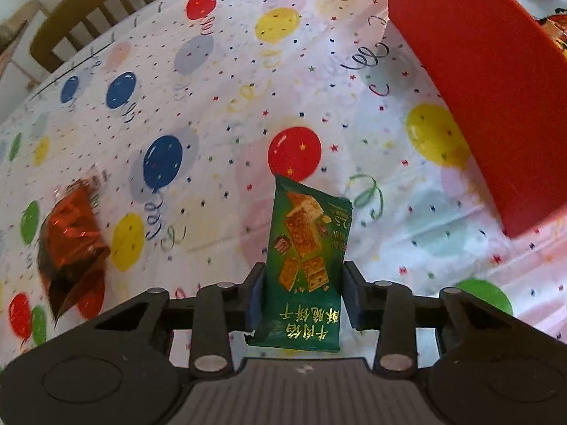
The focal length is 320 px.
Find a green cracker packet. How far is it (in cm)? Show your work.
Position in the image: (310, 220)
Opposite edges: (292, 349), (318, 191)
Size in the image = sqrt((318 - 292)**2 + (349 - 191)**2) = 160 px
True size ~ 6.9 cm
Distance from the camera = focal length * true size / size in the image = 320 * 6.9 / 160 = 13.8 cm
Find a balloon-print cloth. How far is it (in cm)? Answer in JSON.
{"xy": [273, 64], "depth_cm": 23.8}
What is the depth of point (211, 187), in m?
0.21
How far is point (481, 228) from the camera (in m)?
0.16
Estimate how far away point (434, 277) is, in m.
0.16
